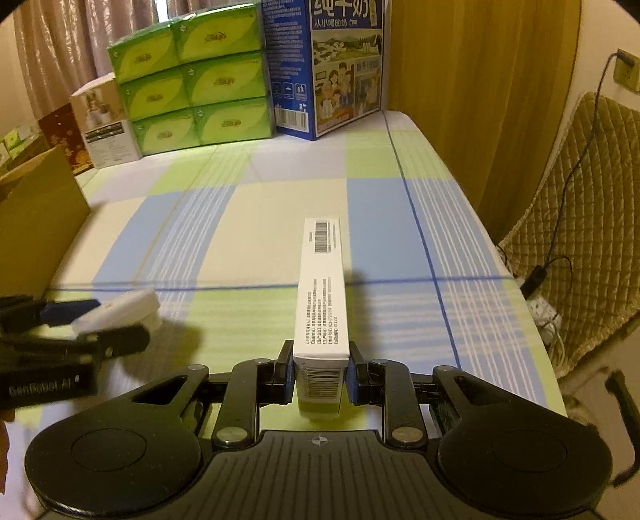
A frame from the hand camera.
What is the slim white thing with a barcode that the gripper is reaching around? It is a narrow white box with small printed text on its side.
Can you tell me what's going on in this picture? A black gripper is positioned around a slim white box on a plaid-covered table, with green packs, a blue box and other cartons behind it.
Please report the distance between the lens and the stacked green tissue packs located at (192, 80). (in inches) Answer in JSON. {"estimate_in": 14.8}
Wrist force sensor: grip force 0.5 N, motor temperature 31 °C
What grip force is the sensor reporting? 0.5 N
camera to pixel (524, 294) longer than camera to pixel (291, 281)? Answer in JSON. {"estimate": true}
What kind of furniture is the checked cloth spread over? Table
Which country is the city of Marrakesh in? Morocco
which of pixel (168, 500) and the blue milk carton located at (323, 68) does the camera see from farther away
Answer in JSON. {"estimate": "blue milk carton located at (323, 68)"}
